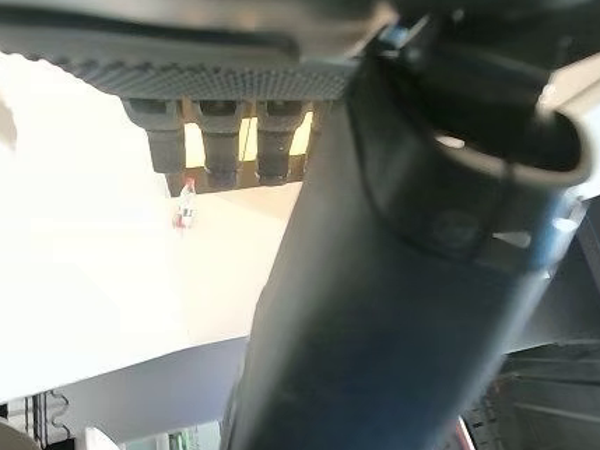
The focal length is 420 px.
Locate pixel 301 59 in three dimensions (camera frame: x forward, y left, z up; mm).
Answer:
(60, 0, 24)

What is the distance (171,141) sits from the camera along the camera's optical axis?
0.372 feet

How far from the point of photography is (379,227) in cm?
5.9

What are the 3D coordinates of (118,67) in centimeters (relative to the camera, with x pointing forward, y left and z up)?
(6.1, 2.7, 2.3)

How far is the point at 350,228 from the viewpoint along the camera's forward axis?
0.201 feet

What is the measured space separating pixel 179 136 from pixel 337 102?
0.199ft

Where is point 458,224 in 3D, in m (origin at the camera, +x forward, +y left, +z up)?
(0.056, -0.020, 0.000)

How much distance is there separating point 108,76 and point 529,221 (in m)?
0.06

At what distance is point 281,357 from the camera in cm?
7.6

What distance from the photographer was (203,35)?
0.175 feet

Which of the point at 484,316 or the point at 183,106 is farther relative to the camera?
the point at 183,106

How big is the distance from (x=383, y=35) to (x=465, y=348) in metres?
0.05

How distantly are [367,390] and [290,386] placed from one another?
0.01 metres

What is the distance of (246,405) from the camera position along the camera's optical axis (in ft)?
0.29

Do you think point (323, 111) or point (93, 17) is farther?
point (323, 111)

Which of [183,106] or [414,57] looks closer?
[414,57]

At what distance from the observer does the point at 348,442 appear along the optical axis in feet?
0.26

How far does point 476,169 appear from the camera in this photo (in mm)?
54

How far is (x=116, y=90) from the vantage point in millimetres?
69

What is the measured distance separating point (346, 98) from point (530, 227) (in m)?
0.03

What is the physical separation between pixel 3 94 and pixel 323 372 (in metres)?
0.15
